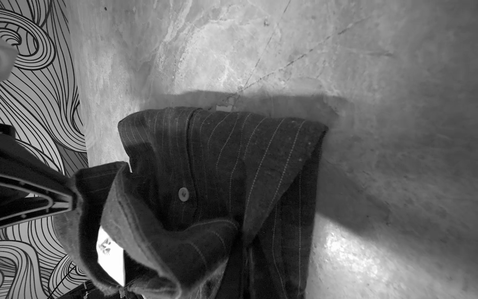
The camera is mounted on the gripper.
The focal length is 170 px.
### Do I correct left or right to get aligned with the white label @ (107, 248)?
Easy: left.

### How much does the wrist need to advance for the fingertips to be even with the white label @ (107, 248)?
The white label @ (107, 248) is 0.7 in ahead.

